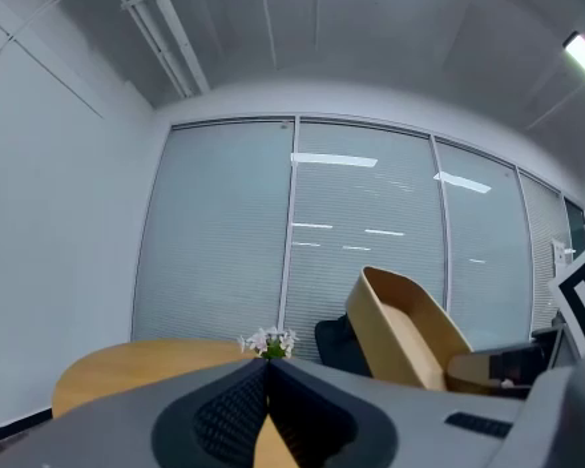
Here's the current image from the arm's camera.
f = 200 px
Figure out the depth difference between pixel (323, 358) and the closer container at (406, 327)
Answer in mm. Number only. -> 553
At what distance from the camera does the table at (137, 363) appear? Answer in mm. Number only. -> 504
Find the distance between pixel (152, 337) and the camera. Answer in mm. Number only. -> 1017
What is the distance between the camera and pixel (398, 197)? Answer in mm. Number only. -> 1311
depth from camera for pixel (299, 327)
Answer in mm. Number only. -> 1079
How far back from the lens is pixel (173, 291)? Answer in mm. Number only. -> 1107
